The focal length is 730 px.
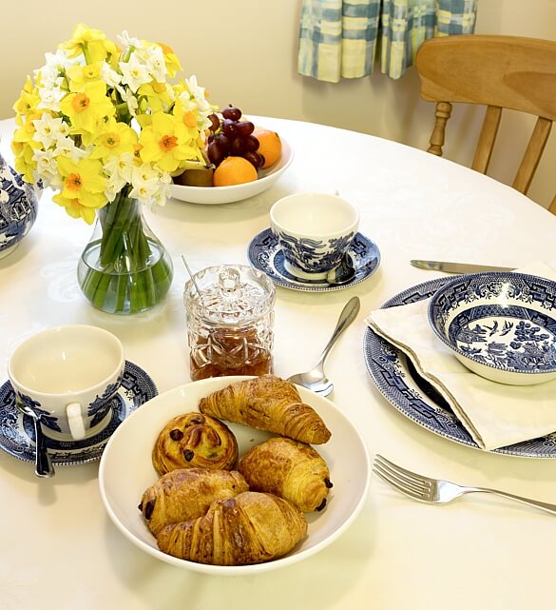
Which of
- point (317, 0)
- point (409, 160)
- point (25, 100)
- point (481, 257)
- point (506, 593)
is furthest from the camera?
point (317, 0)

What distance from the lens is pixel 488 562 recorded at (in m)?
0.69

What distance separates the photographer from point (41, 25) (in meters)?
2.00

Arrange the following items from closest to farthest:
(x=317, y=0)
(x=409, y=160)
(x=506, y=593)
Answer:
(x=506, y=593), (x=409, y=160), (x=317, y=0)

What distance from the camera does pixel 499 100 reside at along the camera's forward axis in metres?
1.69

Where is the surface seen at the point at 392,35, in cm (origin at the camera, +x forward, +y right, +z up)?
(212, 33, 78)

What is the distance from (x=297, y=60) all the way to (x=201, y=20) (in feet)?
1.11

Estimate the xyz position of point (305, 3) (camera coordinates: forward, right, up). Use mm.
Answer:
(2102, 79, 864)

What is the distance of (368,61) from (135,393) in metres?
1.62

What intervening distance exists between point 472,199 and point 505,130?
1.18 m

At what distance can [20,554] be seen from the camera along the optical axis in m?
0.69

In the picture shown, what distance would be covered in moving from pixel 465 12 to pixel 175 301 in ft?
4.83

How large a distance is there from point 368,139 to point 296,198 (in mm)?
469

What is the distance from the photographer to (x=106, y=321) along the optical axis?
101 centimetres

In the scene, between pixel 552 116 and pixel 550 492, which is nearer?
pixel 550 492

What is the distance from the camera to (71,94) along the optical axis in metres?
0.81

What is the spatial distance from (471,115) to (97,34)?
70.9 inches

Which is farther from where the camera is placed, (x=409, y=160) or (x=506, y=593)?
(x=409, y=160)

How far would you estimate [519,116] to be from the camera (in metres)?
2.33

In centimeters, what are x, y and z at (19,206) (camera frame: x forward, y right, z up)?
(109, -39, 15)

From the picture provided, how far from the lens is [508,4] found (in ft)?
7.20

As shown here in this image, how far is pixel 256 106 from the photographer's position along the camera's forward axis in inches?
93.1

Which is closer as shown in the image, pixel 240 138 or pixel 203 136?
pixel 203 136
